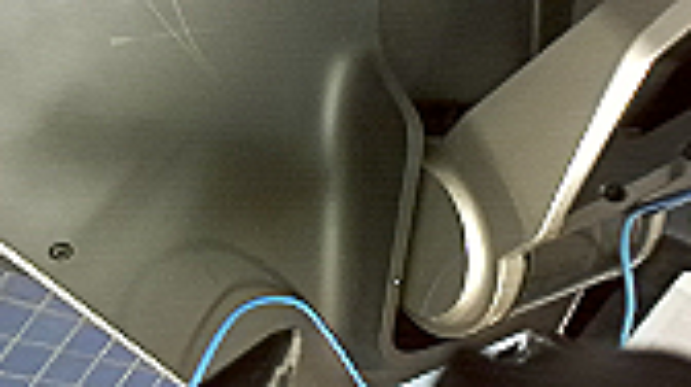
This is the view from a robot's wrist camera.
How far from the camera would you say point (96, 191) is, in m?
About 0.175 meters.
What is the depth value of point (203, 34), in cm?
About 18.1 centimeters.
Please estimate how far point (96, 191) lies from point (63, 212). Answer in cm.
About 1.6 centimeters.
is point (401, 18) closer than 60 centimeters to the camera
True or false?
True.
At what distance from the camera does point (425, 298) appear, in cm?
About 23.0 centimeters.
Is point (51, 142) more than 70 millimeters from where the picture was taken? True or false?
True.
